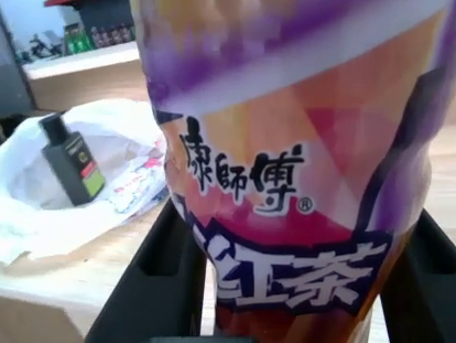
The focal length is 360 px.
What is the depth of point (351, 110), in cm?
5.6
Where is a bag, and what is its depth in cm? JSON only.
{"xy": [38, 225], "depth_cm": 47.1}
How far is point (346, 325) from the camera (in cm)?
8.6
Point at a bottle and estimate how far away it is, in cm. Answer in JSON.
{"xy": [67, 153], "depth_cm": 52.9}
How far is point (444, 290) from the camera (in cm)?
7.6
